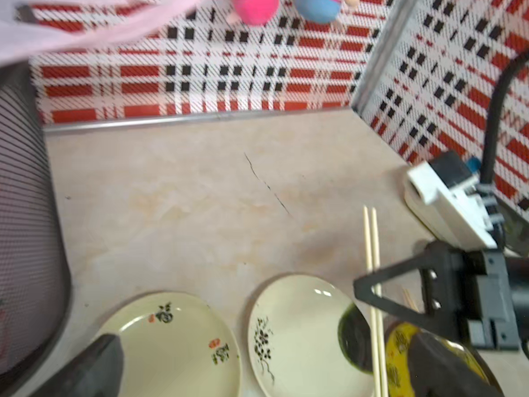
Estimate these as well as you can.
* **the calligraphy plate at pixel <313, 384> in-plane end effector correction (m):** right 0.054; down 0.238
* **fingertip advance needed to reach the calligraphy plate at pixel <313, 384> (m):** 0.131
